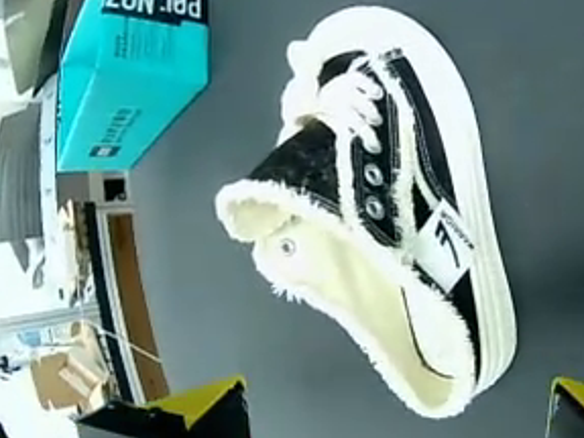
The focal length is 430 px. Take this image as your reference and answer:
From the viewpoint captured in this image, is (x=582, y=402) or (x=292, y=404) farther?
(x=292, y=404)

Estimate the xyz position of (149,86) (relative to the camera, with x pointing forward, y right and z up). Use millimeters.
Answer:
(474, -176, 153)

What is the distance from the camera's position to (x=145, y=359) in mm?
1322

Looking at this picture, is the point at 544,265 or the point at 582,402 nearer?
the point at 582,402

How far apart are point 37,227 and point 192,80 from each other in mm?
2774

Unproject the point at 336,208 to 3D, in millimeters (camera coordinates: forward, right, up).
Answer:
(185, 19, 4)

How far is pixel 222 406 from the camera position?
93mm

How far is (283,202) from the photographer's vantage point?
0.19m

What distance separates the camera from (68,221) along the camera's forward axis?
1.41 metres

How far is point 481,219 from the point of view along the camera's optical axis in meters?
0.23

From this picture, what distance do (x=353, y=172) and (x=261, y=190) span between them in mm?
43

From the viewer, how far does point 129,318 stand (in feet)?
4.37

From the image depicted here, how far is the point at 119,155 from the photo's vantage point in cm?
67.2

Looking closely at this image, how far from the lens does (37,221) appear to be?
265.8 cm

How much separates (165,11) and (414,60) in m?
0.37

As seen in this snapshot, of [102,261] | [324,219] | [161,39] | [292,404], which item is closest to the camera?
[324,219]

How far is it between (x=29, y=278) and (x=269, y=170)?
10.358 feet
